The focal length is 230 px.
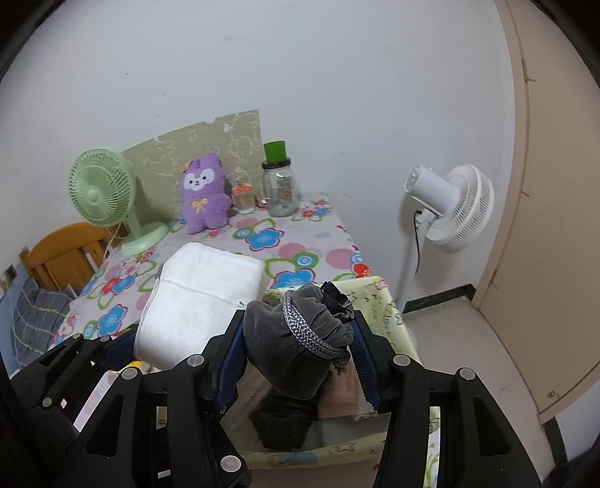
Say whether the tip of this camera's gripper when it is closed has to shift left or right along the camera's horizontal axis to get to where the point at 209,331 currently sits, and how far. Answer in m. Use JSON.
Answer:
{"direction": "left", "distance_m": 0.049}

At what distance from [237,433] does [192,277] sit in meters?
0.154

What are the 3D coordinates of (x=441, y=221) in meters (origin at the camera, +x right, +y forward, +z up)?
(0.425, 0.585, 0.107)

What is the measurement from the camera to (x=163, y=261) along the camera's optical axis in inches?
19.02

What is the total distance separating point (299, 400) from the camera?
0.182 metres

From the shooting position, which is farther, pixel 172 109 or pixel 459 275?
pixel 459 275

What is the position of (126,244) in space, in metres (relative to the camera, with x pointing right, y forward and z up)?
(-0.510, 0.551, 0.037)

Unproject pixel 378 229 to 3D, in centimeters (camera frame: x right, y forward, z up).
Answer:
(29.3, 80.0, 10.1)

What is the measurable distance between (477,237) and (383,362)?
0.605 metres

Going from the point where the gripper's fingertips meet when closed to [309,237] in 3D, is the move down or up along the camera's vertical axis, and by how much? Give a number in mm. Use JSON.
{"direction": "up", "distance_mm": 79}

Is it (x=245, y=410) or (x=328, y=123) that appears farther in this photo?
(x=328, y=123)

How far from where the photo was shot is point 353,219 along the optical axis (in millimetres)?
768

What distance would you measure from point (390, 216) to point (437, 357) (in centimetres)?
73.3

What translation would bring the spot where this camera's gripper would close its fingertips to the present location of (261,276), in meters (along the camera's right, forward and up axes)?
(-0.024, 0.015, 0.025)

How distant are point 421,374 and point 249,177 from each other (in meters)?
0.679

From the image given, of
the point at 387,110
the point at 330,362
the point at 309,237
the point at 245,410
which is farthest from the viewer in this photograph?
the point at 387,110

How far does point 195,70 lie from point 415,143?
2.355 feet

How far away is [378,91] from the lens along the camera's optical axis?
53.1cm

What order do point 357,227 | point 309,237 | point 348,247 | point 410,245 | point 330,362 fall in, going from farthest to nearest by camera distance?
point 410,245 → point 357,227 → point 309,237 → point 348,247 → point 330,362

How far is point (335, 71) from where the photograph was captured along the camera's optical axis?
1.618 ft

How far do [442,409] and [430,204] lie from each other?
643 mm

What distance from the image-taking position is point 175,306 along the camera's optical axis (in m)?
0.119

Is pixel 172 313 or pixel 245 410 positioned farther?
pixel 245 410

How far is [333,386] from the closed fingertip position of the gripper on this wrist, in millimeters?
115

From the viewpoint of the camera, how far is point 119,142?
1.668 ft

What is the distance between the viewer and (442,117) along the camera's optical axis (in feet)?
1.869

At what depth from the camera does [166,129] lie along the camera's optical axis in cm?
52.8
